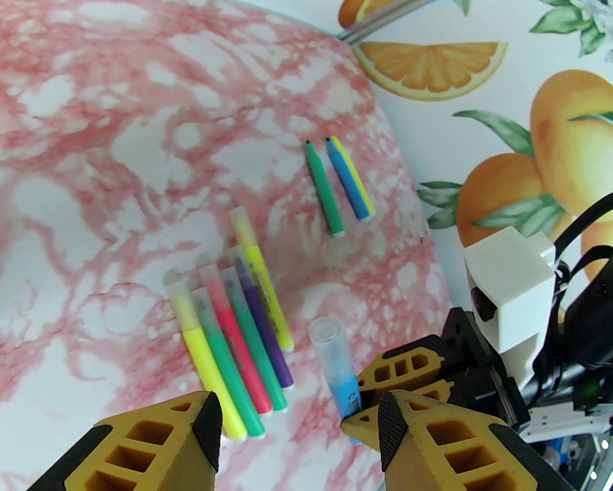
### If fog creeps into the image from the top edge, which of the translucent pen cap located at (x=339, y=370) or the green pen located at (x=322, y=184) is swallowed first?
the green pen

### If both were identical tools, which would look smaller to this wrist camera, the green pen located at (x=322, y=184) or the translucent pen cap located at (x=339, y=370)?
the green pen

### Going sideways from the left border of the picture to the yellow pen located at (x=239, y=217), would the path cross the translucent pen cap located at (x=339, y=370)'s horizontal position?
no

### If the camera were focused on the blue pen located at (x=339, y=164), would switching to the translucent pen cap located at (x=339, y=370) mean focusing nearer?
yes

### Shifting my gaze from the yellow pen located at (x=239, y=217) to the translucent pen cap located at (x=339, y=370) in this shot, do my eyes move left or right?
right

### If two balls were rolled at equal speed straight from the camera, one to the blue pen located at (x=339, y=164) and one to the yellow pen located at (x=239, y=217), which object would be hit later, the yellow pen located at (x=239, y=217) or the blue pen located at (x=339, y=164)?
the blue pen

